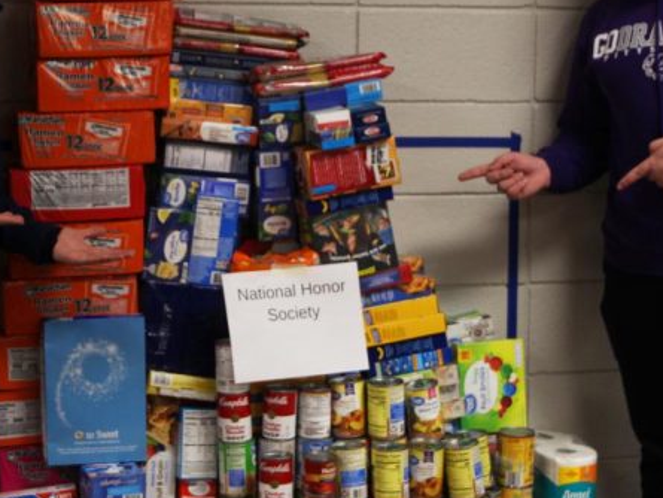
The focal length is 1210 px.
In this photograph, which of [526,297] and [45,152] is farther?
[526,297]

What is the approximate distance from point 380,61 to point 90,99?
0.70m

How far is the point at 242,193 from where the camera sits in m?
2.75

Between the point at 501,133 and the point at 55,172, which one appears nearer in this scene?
the point at 55,172

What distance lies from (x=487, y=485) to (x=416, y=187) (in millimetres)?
762

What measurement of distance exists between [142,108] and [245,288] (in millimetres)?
460

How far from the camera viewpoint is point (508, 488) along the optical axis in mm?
2822

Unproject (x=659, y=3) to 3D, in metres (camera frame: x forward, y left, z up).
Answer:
(2.83, -0.75, 0.56)

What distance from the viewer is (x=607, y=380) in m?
3.27

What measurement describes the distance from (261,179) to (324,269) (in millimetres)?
253

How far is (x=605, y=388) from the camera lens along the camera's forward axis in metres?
3.27

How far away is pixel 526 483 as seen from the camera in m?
2.83

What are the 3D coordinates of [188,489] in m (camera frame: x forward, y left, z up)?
(2.75, 0.32, -0.54)

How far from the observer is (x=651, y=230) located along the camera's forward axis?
2.81 m

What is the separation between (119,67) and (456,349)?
1.06 m

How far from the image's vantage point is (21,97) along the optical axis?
2818 millimetres

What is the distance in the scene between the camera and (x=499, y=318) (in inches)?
125

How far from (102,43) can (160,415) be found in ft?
2.76

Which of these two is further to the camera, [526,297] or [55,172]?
[526,297]

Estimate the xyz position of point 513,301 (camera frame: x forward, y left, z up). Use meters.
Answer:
(3.18, -0.47, -0.14)

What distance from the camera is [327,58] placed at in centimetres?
292
